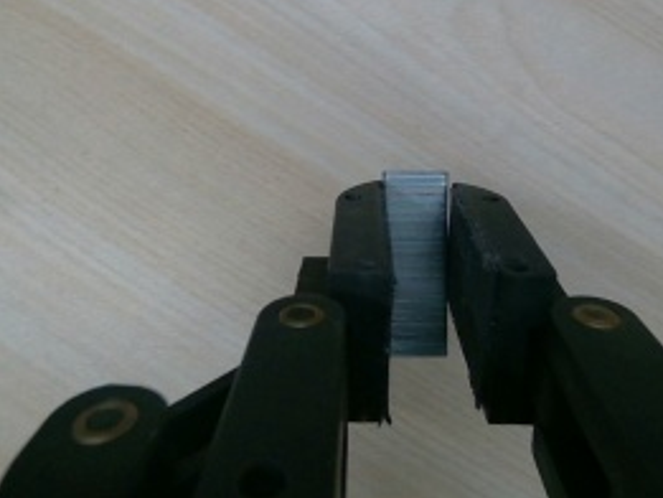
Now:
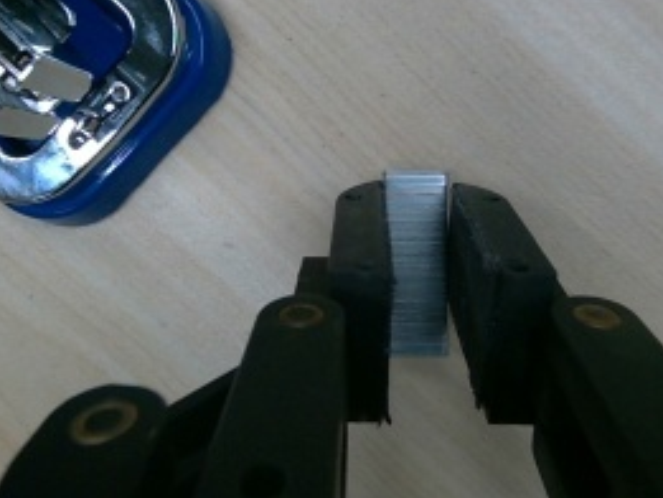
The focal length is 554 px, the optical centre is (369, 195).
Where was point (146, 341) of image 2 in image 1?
out of view
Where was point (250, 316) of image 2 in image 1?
[2, 352]
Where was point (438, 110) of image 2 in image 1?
[132, 154]
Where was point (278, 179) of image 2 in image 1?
[11, 233]
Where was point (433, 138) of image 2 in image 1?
[131, 176]
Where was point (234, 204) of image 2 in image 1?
out of view
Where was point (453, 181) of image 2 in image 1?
moved
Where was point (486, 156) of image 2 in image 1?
[176, 182]
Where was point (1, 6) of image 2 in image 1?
out of view
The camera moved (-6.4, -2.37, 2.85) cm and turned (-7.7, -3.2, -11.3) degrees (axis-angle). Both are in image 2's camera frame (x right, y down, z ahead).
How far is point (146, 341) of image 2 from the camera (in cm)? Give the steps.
Same point in image 1: out of view, so can't triangulate
Depth: about 12.0 cm
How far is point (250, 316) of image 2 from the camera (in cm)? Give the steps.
Same point in image 1: (2, 352)
Lens distortion: small
Without the rotation = (2, 352) rotated by (7.7, 3.2, 11.3) degrees = (36, 203)
Shift in x = 36 - 250 = -214 px
Pixels from centre = 36 - 369 = -333 px
Depth = (focal length * move right - pixels from centre * move ahead) / shift = (554 * (-6.4) - (-333) * 2.85) / (-214) = (-3545.6 - (-949.05)) / (-214) = -2596.55 / (-214) = 12.1 cm
